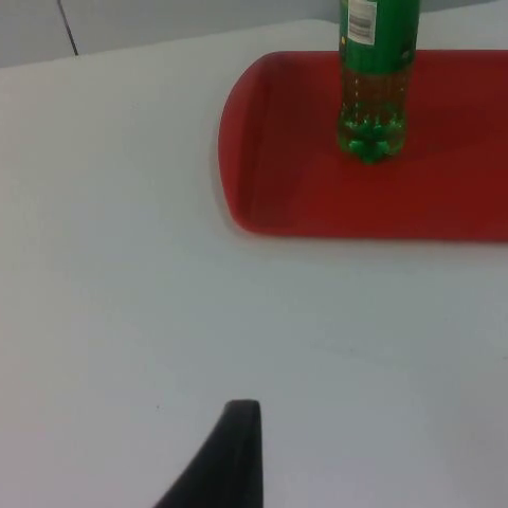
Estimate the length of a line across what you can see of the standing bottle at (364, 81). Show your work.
Physical size ≈ 5.4 cm
Opposite edges: (340, 81), (408, 82)
Size in pixels = sqrt((408 - 340)^2 + (82 - 81)^2) = 68 px
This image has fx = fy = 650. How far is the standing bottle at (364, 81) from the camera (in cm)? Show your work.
Depth = focal length * physical size / size in pixels = 650 * 5.4 / 68 = 51.6 cm
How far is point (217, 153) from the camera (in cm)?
60.3
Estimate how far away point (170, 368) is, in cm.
45.5
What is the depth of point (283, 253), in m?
0.52
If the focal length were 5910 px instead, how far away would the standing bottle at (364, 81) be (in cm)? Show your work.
Depth = focal length * physical size / size in pixels = 5910 * 5.4 / 68 = 469.3 cm
